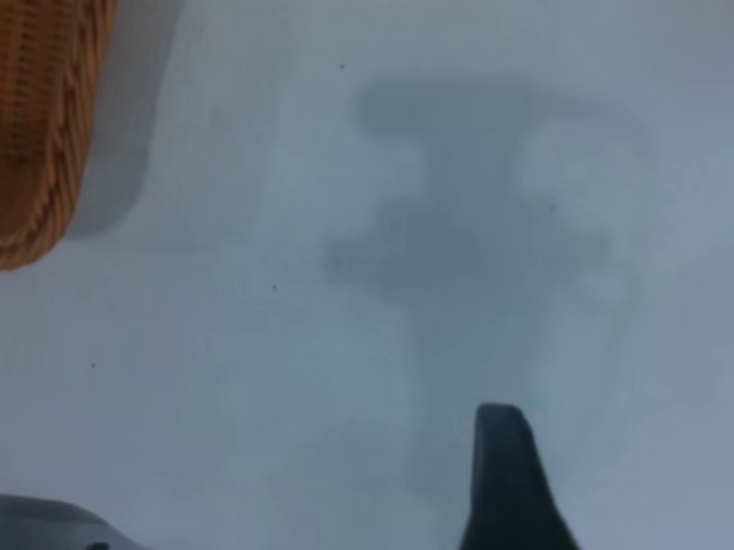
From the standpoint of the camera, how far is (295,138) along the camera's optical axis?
0.372 metres

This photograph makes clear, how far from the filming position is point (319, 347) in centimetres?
39.6

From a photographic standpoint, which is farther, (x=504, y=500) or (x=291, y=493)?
(x=291, y=493)

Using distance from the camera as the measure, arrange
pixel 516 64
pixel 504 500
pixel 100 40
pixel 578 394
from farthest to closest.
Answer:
pixel 578 394
pixel 516 64
pixel 100 40
pixel 504 500

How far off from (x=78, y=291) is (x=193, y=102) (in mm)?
120

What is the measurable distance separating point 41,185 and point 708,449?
1.271 ft

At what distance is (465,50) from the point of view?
14.51 inches

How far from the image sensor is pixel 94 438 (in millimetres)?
399

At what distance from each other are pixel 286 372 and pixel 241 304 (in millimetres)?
47

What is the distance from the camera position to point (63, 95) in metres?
0.278

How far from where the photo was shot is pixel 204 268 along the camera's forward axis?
38.4 cm

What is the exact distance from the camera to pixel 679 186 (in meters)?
0.388

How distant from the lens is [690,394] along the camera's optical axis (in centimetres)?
41.2

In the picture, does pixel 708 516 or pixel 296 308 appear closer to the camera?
pixel 296 308

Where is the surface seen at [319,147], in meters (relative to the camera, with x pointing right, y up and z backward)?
(-0.022, 0.072, -0.374)

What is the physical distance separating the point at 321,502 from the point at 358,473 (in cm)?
2.8

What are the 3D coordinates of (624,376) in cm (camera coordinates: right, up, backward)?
(15.3, -5.6, -40.8)

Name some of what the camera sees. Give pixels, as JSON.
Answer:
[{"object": "basket", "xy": [46, 115]}]
